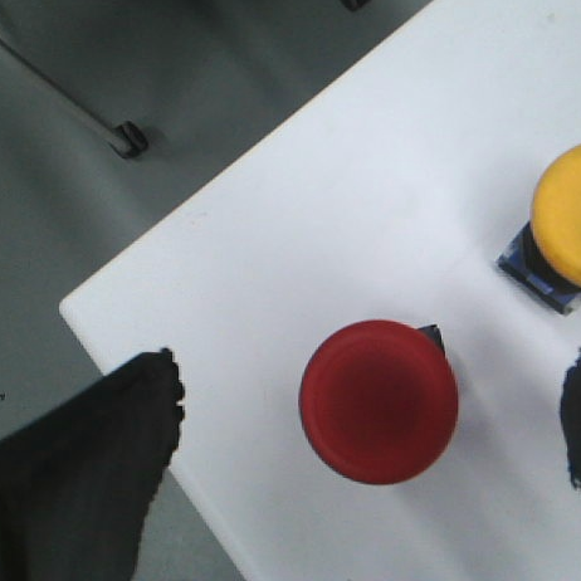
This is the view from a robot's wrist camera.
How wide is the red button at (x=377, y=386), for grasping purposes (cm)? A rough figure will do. Approx. 4 cm
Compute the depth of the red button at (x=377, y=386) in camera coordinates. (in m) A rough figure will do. Approx. 0.15 m
